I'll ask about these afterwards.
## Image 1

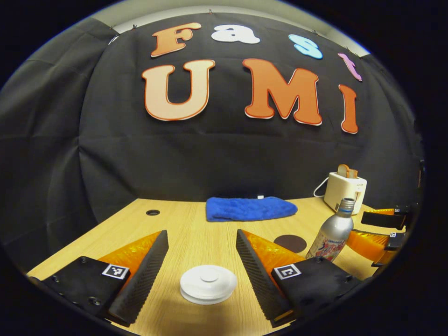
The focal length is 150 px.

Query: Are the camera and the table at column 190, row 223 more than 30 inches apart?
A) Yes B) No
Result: B
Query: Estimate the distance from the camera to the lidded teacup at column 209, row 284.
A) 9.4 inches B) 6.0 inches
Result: B
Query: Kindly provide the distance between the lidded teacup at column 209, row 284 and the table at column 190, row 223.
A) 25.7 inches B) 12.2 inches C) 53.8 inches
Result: B
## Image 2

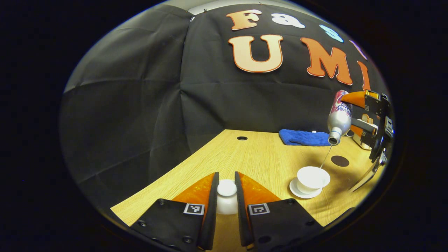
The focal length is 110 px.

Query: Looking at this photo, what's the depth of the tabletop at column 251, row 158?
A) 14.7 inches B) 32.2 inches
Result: A
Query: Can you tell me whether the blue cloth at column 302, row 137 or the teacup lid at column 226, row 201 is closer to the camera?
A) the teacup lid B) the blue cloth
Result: A
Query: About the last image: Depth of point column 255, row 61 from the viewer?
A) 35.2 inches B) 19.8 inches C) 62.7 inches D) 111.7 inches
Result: B
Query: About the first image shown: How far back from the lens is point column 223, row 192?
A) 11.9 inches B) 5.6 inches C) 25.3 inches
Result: C
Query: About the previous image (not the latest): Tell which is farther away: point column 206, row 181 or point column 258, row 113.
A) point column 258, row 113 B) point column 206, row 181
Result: B
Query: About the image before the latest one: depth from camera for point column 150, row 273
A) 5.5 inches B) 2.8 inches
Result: B
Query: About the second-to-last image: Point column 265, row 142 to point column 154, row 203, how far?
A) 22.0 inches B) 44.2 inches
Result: A
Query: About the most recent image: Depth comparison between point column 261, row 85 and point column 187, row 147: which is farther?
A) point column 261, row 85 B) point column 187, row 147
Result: B
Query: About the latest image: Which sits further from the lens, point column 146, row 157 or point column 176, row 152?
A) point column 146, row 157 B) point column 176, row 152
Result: B
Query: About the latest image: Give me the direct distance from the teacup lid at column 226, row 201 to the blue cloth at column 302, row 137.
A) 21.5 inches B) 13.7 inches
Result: A
